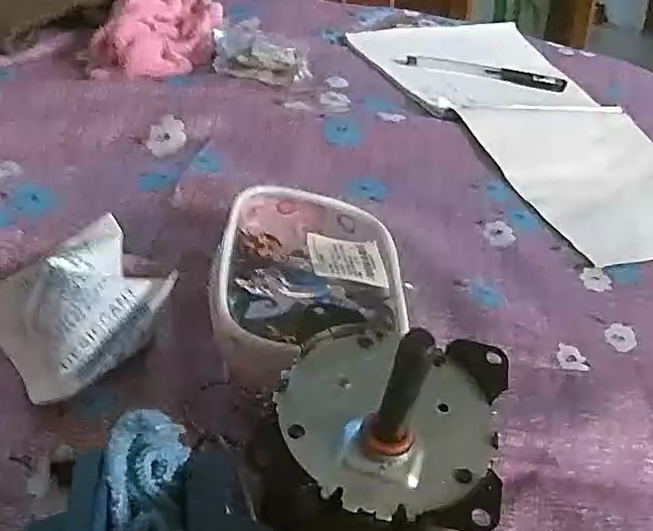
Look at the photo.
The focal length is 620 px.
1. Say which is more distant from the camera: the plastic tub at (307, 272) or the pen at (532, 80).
pen
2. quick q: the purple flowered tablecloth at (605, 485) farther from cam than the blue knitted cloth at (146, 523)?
Yes
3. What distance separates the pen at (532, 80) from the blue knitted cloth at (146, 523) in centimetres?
49.8
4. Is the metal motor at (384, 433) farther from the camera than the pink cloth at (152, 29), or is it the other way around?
pink cloth
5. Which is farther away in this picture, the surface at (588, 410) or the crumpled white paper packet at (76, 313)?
surface at (588, 410)
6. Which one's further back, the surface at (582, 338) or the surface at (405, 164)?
surface at (405, 164)
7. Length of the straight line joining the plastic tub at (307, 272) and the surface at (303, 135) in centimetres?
15.2
